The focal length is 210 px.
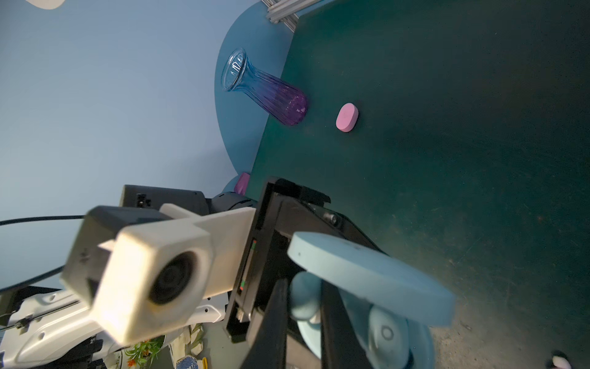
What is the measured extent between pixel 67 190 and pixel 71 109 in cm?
17.9

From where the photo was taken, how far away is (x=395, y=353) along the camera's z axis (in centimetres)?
7.2

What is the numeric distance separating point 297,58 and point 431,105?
0.457 meters

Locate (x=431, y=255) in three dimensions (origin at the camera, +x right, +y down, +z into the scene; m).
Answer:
(0.215, 0.123, 0.328)

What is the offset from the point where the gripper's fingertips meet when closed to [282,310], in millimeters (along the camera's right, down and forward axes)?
(-5, -5, -22)

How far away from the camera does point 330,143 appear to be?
1.690 feet

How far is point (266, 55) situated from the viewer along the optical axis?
0.711 m

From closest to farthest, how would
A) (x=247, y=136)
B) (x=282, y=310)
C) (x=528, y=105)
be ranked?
(x=282, y=310)
(x=528, y=105)
(x=247, y=136)

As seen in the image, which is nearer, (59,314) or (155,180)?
(59,314)

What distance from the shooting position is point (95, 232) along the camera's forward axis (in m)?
0.080

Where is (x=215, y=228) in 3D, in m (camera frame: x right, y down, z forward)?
(-0.046, 0.030, 0.118)

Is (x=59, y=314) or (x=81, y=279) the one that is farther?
(x=59, y=314)

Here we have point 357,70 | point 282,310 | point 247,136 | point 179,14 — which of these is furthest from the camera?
point 247,136

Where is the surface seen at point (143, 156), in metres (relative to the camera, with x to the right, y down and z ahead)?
(-0.419, -0.039, 0.567)

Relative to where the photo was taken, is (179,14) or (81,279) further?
(179,14)

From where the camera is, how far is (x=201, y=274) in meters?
0.089

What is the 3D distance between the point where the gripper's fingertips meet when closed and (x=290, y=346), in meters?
0.031

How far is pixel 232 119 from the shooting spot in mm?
689

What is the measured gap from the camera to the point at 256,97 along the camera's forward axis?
518mm

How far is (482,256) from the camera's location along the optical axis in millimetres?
288

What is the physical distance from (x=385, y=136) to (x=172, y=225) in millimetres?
418

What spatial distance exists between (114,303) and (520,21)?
53.5cm

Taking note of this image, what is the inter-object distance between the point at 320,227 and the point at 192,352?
0.894m

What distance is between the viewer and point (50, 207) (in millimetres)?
479

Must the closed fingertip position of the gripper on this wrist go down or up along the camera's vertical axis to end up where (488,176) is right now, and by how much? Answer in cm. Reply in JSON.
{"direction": "up", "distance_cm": 4.4}

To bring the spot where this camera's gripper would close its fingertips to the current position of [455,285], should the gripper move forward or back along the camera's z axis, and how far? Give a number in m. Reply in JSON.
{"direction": "forward", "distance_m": 0.206}

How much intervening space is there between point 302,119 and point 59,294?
1.788ft
